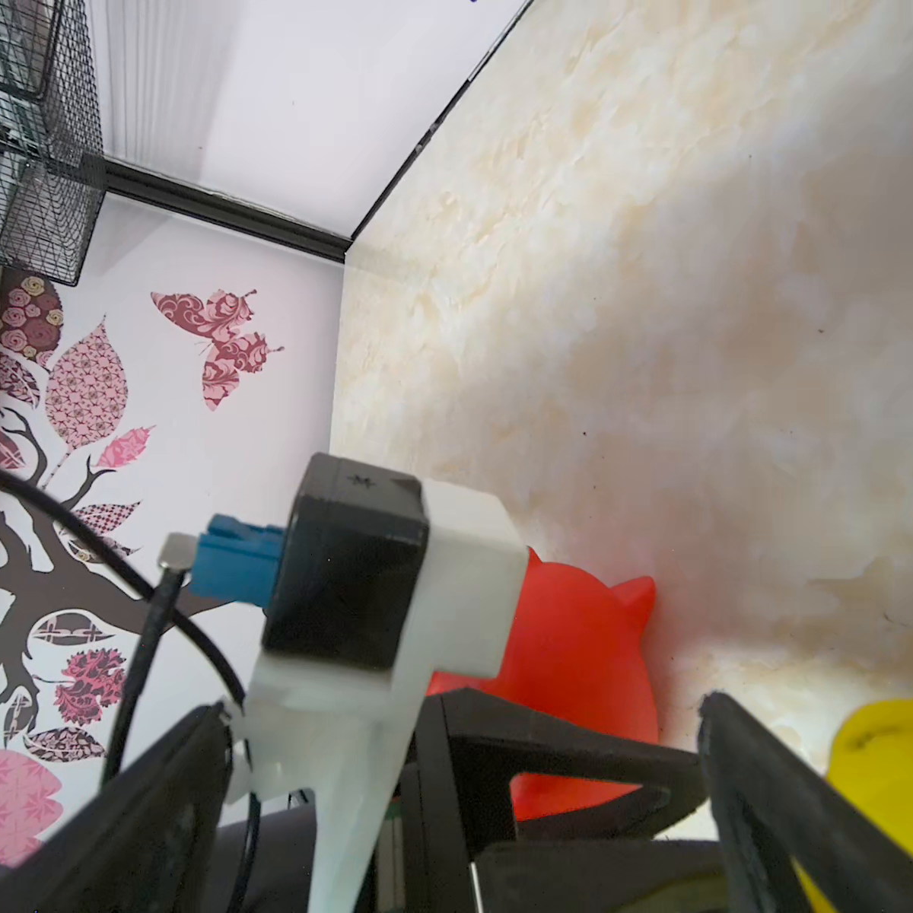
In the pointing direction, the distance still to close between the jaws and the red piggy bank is eight centimetres.
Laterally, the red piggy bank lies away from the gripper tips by four centimetres to the right.
